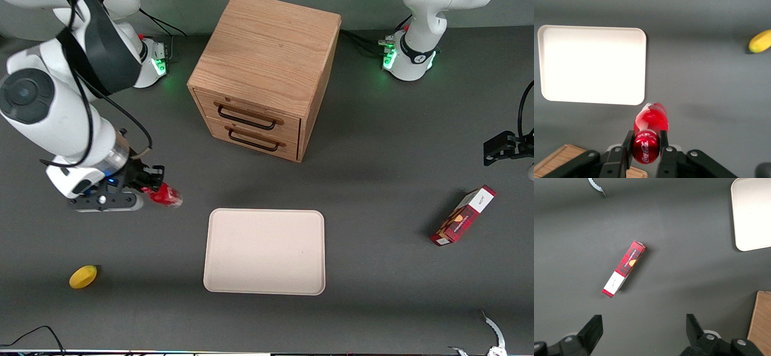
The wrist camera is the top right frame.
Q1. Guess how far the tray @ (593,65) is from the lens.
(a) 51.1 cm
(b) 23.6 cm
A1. (a) 51.1 cm

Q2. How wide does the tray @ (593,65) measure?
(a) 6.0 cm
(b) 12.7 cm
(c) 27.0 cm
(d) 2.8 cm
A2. (c) 27.0 cm

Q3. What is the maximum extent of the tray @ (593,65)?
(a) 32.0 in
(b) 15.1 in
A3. (b) 15.1 in

